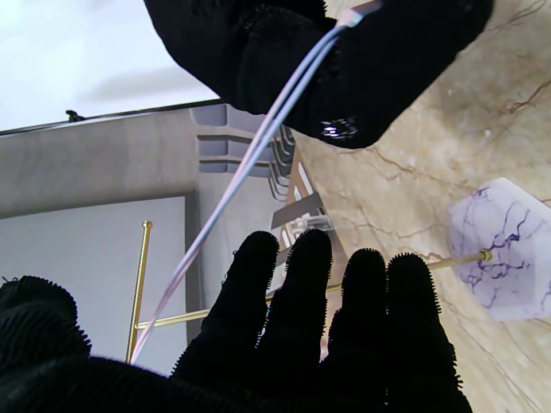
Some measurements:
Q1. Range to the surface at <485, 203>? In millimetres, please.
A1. 212 mm

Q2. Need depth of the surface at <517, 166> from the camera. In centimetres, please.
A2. 19.9 cm

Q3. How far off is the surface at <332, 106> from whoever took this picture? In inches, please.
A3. 3.1 in

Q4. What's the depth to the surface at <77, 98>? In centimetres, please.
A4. 150.0 cm

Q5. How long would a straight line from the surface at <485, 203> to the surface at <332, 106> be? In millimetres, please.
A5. 186 mm

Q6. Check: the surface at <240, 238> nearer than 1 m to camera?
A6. Yes

